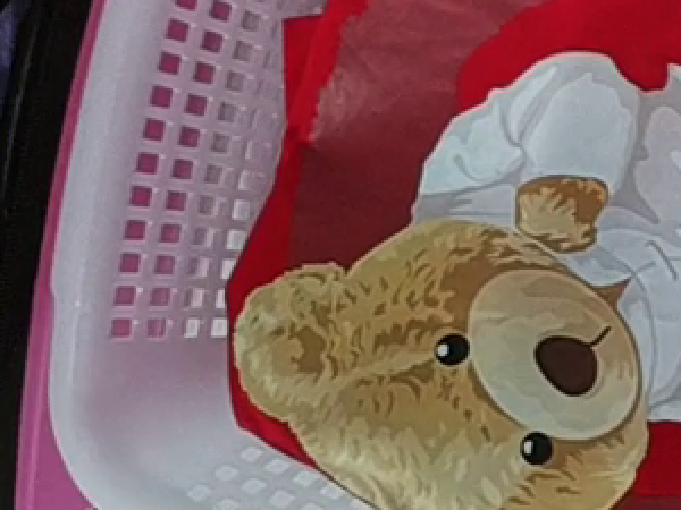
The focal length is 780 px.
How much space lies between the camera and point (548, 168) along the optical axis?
0.721 ft

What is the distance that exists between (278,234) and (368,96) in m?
0.05

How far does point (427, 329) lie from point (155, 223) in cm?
9.1

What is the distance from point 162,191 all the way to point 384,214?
7.0 centimetres

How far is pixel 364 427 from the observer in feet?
0.70

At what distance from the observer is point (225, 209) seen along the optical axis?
0.26 m

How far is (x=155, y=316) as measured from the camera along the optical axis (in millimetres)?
247

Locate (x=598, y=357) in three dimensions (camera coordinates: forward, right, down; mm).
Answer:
(194, 67, 26)

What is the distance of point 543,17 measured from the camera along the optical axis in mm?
222

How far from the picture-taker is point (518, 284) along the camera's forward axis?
0.695 ft

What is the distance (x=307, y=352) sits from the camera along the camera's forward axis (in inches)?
9.18

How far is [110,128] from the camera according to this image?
0.22 m

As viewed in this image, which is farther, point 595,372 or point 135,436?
point 135,436

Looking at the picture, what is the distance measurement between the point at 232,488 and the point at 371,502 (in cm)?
4.2

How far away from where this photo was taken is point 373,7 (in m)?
0.24

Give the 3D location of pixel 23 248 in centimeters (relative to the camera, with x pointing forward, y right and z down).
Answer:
(22.7, -9.7, -0.3)

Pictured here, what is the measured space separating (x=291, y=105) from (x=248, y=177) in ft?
0.09

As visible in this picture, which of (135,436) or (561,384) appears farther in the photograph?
(135,436)

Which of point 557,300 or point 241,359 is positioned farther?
point 241,359

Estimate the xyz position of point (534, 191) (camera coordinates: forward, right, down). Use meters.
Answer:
(0.221, 0.056, -0.019)

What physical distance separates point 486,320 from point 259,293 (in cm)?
7.3
